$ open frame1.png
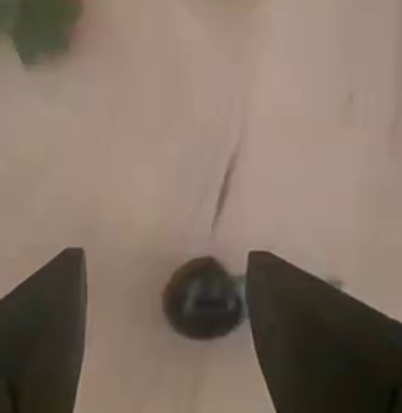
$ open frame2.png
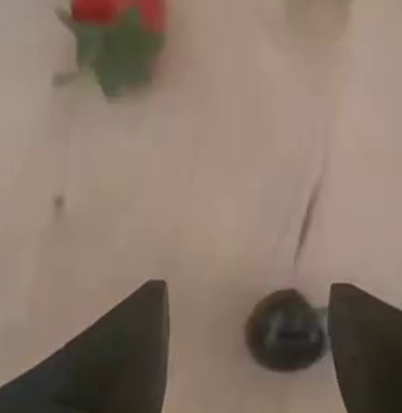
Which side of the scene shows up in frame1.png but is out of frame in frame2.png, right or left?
right
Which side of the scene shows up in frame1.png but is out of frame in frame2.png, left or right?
right
